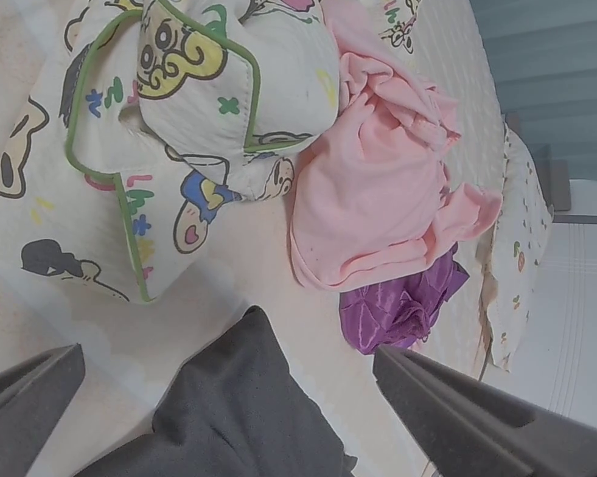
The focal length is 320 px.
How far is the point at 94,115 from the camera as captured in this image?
0.293 ft

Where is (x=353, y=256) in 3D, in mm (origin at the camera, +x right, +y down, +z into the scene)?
(37, 12, 218)

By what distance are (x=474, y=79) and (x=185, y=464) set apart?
0.899 meters

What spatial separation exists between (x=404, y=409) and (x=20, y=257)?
148 mm

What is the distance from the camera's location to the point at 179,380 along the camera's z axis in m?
0.167

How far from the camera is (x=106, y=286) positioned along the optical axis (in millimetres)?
131

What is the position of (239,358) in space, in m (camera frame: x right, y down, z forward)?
(-0.033, 0.073, 0.184)

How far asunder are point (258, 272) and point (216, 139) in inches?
4.58

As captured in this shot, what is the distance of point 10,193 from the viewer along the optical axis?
9.0 centimetres

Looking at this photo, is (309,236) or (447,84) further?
(447,84)

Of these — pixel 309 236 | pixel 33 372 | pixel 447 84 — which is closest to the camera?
pixel 33 372

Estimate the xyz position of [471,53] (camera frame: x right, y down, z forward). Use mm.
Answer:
(463, -446, 698)

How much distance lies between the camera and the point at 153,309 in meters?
0.156

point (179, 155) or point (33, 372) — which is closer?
point (33, 372)

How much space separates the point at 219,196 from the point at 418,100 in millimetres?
135

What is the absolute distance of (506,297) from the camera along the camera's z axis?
75.1cm

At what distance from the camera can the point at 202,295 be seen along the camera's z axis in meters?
0.179

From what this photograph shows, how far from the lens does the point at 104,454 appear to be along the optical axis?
5.42 inches

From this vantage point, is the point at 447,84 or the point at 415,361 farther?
the point at 447,84

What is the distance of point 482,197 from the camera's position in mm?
293

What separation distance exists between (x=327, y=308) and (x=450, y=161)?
1.210ft

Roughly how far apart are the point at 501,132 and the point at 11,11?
1242mm

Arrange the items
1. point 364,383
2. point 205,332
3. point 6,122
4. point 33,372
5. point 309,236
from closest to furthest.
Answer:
point 33,372, point 6,122, point 205,332, point 309,236, point 364,383
